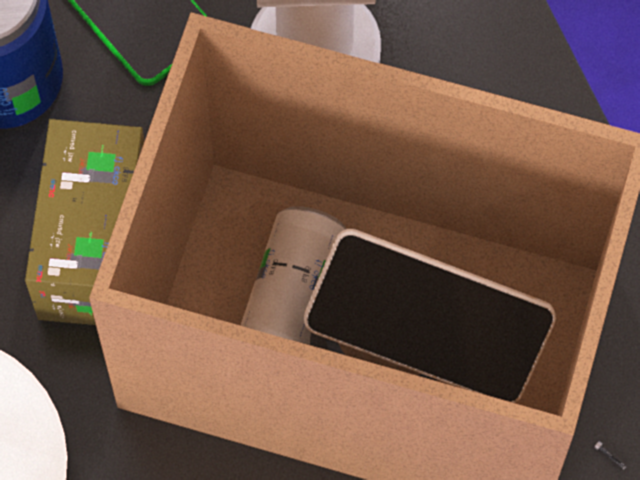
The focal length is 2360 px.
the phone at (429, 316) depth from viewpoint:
5.0 feet
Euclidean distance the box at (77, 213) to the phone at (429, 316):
0.8 feet
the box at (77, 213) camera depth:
5.2 feet
